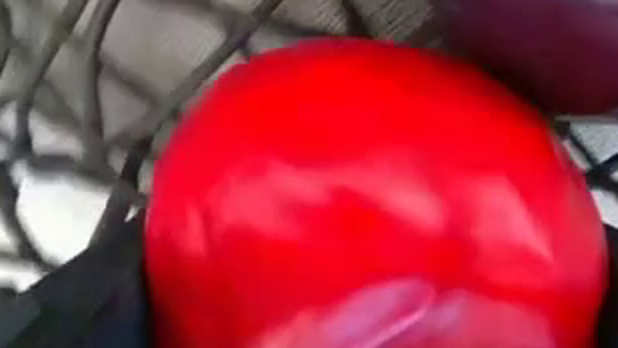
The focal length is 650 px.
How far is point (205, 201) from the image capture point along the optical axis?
2.96 inches

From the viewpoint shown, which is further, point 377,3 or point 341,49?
point 377,3

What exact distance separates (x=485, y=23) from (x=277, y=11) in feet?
0.197

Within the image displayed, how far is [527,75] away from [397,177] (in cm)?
2.1

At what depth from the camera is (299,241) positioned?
7.1 cm

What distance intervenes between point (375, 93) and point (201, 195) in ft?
0.077

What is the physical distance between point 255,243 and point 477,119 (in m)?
0.029

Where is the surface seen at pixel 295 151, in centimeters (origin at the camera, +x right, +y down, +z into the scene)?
(-0.2, -0.3, 7.2)

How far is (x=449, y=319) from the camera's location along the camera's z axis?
7.3cm

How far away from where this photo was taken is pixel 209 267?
0.246 ft

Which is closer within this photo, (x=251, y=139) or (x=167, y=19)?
(x=251, y=139)

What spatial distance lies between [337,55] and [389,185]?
0.063 feet

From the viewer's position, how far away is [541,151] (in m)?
0.075

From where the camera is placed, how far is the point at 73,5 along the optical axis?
136 mm

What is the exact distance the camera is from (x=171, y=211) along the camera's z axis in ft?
0.258

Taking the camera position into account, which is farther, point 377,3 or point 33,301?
point 377,3

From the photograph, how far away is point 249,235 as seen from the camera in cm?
7.3

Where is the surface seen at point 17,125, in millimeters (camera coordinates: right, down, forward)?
(-67, -11, 146)

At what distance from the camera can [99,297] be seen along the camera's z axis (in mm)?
70

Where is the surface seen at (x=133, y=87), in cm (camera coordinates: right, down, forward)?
(-3.9, -2.0, 14.3)

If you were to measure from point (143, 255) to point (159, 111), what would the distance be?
63mm
